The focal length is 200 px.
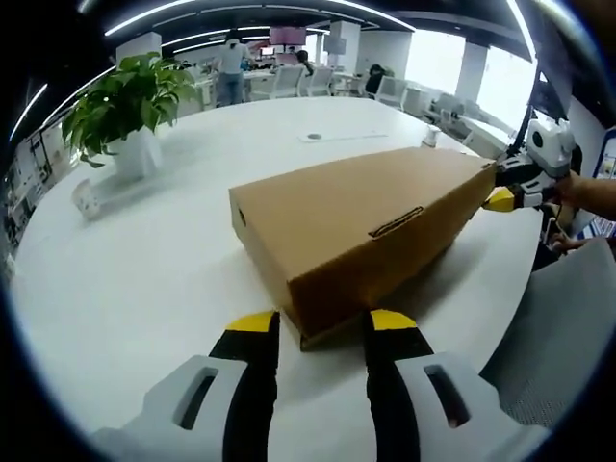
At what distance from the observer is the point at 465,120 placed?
1609 mm

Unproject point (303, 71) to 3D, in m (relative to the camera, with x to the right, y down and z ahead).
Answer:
(-0.175, -1.987, 2.113)

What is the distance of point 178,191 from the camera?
325 millimetres

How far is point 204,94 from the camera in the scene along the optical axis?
2383 millimetres

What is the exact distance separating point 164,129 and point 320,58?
406.5 centimetres

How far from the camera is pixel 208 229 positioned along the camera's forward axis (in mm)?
265

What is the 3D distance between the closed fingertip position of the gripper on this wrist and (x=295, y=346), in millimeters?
85

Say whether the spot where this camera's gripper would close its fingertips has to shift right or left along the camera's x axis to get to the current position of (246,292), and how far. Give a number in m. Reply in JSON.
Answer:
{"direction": "left", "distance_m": 0.075}

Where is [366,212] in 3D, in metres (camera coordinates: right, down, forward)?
(0.026, -0.006, 0.106)

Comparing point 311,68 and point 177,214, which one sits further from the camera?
point 311,68

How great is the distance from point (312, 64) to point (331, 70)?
40.1cm

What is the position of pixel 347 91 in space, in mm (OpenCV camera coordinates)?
(561, -2404, 3121)

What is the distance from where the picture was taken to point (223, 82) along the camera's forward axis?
6.465 ft

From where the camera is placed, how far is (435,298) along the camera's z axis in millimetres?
211

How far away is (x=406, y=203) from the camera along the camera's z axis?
4.40 inches

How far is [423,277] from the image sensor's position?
0.233 m

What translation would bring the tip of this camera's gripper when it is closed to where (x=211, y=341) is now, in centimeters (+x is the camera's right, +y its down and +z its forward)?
(-10.5, 6.9, 3.8)

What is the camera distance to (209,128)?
1.881ft

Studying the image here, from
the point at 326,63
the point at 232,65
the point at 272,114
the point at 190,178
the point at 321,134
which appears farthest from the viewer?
the point at 326,63

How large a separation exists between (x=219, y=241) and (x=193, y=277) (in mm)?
64

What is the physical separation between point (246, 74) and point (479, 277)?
138.75 inches

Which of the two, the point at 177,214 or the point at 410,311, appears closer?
the point at 410,311

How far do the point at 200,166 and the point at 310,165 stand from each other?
0.248 m

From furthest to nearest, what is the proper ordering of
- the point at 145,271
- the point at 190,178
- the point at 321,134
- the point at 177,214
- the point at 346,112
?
the point at 346,112
the point at 321,134
the point at 190,178
the point at 177,214
the point at 145,271

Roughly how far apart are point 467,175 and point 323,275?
0.169 meters

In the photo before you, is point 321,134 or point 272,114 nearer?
point 321,134

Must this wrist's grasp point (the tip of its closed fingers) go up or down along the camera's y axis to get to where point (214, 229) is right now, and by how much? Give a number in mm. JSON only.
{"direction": "up", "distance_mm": 43}
